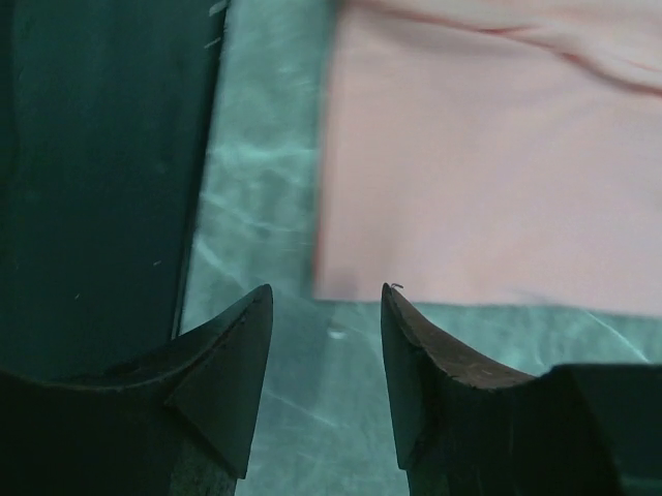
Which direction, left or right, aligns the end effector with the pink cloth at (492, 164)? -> Right
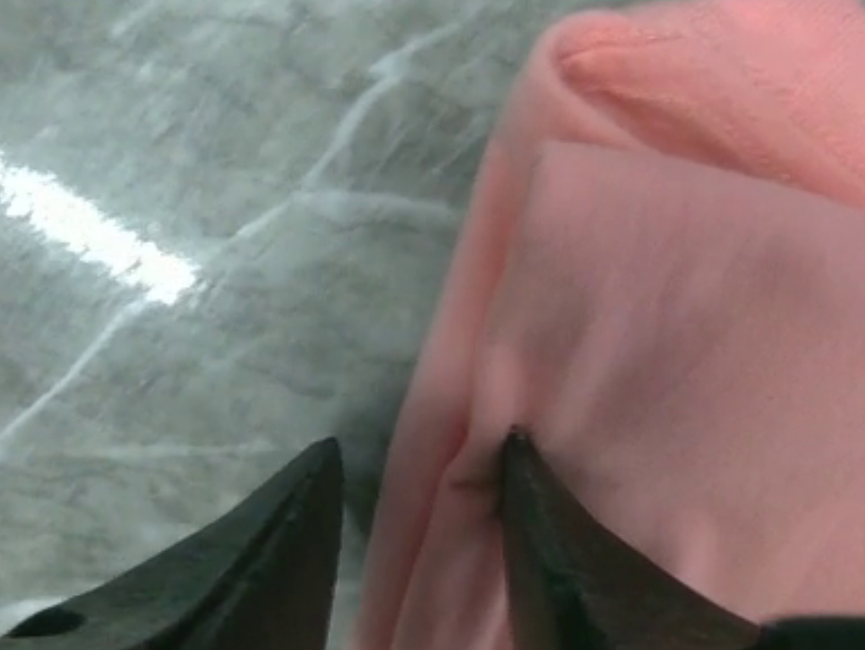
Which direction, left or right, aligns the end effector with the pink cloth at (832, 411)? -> Right
